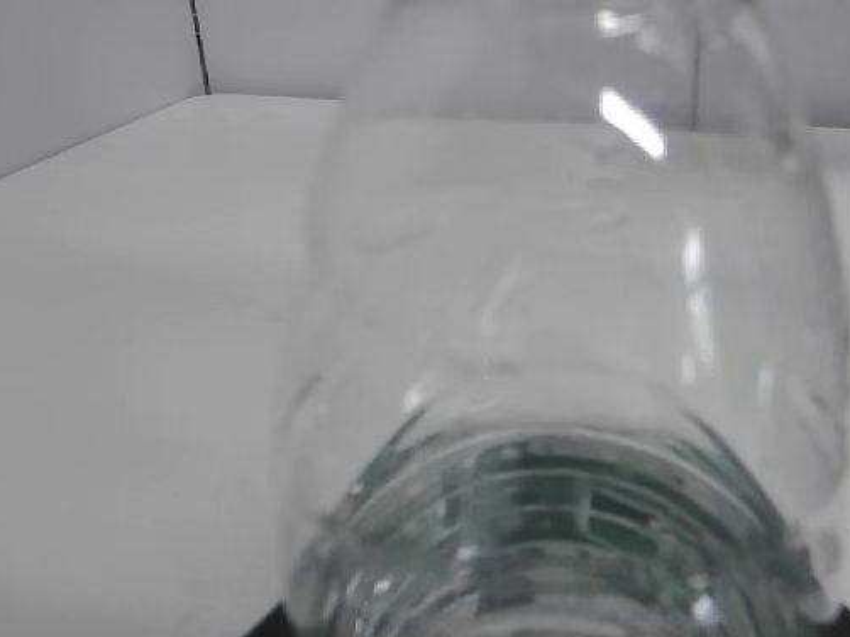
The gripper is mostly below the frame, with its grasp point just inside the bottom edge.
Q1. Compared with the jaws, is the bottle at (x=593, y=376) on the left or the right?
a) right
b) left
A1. a

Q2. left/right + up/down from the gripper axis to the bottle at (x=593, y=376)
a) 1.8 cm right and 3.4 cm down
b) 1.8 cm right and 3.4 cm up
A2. a

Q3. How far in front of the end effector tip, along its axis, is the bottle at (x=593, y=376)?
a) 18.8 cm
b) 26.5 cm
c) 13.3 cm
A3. a

